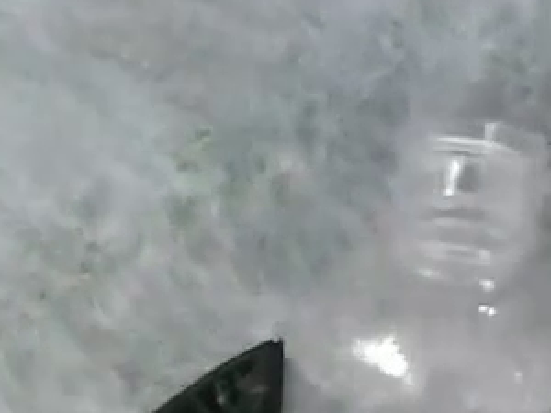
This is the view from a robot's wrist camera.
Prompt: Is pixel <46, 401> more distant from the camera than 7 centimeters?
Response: Yes.

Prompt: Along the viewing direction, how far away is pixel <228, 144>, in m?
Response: About 0.131 meters.

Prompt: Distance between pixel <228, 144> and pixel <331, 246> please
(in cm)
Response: About 2.3 centimeters.

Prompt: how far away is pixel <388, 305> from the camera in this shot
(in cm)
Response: About 12.8 centimeters.

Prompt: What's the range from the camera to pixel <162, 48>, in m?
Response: About 0.127 meters.

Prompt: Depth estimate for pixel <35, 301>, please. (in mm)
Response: About 145 millimeters.

